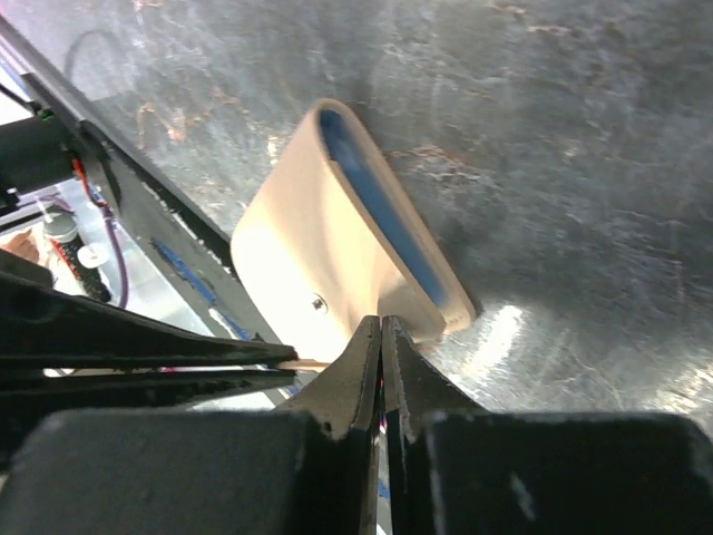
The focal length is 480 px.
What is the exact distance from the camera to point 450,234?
5.24 inches

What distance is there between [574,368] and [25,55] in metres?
0.588

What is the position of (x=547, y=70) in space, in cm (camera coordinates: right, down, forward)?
(3.7, -3.8, 9.0)

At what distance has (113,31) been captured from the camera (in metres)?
0.268

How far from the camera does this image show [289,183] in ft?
0.520

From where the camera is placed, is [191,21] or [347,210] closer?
[347,210]

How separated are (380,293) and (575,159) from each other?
70 mm

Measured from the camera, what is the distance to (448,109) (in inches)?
4.46

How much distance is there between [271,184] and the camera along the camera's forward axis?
167 mm

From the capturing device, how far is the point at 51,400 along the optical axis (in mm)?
106

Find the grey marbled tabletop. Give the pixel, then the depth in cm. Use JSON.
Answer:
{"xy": [640, 167], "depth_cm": 8.5}

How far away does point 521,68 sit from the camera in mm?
94

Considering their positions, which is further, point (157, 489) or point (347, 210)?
point (347, 210)

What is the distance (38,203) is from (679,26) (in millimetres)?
898

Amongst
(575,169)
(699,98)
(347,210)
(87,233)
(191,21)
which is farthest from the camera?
(87,233)

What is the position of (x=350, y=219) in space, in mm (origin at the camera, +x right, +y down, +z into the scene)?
(-1, -14, 141)

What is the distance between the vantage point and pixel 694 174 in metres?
0.078

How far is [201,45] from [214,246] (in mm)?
141
